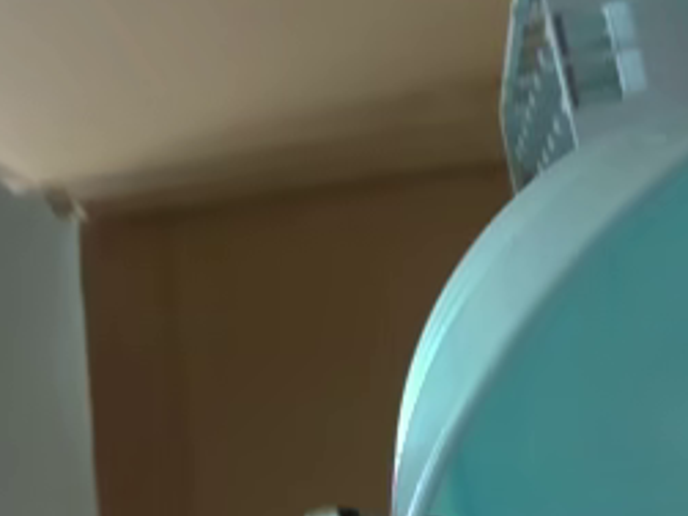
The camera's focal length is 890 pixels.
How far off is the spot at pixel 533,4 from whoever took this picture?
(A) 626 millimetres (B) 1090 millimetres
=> (A)
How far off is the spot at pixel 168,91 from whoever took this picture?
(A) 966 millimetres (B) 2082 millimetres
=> (A)
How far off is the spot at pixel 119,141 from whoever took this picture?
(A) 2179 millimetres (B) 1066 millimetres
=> (B)
